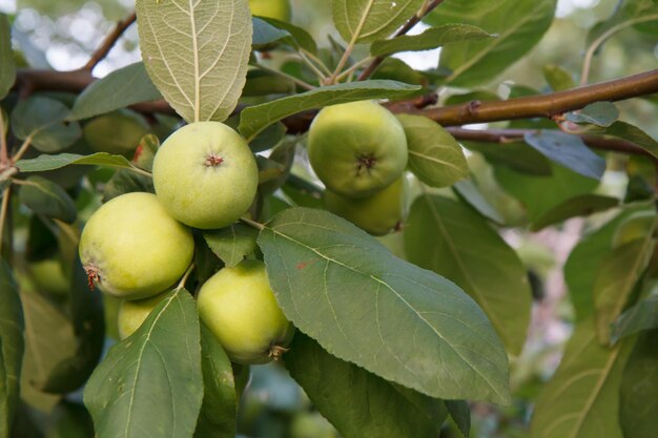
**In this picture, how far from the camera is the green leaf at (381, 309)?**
approx. 0.390 meters

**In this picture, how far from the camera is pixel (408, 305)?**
approx. 0.391 meters

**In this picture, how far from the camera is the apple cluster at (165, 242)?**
approx. 0.410 meters

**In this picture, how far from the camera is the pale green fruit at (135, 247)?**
approx. 0.407 meters

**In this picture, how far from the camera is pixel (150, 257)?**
approx. 0.407 meters

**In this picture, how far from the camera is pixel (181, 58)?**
approx. 0.435 meters

